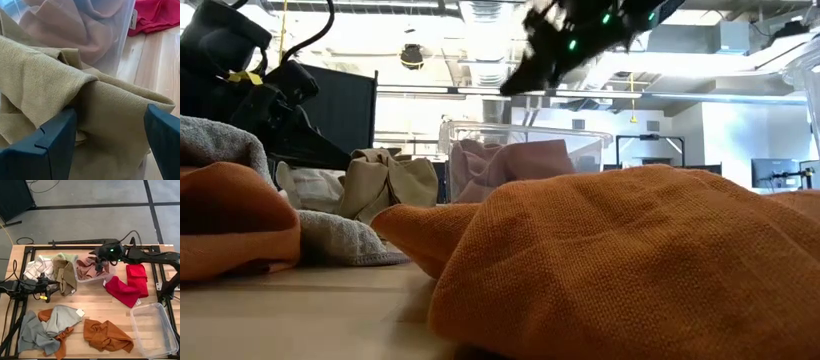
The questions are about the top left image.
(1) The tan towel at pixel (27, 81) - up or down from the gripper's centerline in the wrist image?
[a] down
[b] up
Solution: b
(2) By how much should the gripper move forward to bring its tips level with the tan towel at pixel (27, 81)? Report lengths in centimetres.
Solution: 1.6cm.
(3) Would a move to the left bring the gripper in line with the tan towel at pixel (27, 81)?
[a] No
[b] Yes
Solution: b
